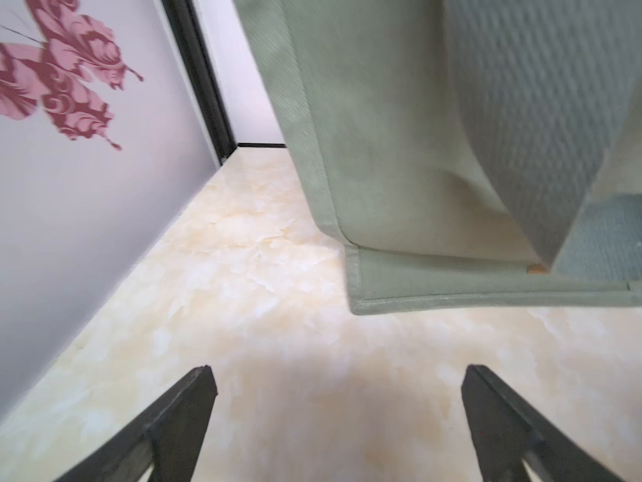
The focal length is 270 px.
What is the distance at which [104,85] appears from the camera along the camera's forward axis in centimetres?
31.2

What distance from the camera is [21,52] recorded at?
0.797 feet

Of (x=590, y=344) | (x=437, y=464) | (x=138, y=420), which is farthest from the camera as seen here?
(x=590, y=344)

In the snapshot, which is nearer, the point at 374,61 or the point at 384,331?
the point at 374,61

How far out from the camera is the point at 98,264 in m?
0.32

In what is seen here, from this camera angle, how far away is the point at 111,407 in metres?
0.19

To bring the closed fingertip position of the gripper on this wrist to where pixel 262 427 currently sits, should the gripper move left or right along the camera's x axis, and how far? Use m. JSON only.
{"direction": "left", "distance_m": 0.042}

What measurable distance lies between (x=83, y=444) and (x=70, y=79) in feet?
1.00

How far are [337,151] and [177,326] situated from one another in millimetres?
193

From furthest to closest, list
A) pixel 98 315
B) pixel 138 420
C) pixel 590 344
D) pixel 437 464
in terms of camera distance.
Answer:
pixel 98 315, pixel 590 344, pixel 437 464, pixel 138 420

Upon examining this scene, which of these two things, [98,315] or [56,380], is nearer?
[56,380]

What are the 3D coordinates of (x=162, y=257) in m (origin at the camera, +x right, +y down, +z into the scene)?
(-0.160, 0.015, 0.284)

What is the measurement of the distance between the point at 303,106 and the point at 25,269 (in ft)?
1.01

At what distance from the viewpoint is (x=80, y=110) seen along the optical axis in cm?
29.0

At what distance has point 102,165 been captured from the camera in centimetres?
31.7

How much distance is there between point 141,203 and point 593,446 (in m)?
0.48

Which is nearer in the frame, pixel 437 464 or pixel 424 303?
pixel 437 464

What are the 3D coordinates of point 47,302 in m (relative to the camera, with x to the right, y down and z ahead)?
(-0.262, 0.055, 0.277)

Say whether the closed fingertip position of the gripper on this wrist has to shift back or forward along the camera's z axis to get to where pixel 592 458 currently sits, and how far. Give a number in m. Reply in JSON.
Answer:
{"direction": "back", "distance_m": 0.041}

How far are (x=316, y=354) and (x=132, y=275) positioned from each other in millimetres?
195

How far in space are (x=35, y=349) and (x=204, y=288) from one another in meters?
0.17

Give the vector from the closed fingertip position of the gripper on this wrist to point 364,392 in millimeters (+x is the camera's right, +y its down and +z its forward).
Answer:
(25, 48, 86)

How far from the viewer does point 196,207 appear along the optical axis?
1.109ft

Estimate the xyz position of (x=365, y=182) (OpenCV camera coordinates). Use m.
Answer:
(0.023, -0.028, 0.136)

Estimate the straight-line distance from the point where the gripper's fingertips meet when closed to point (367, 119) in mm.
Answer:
96

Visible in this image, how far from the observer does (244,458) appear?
165 millimetres

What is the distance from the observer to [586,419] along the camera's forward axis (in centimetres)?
16.0
